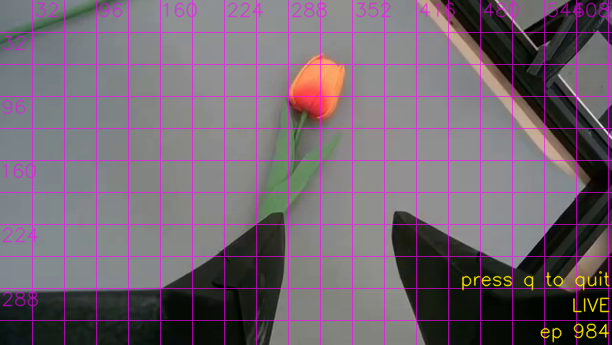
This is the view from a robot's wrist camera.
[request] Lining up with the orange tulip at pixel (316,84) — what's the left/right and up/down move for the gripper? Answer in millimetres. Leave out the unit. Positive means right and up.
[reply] -7, +38
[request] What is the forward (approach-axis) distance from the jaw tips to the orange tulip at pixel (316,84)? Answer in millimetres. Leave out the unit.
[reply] 124
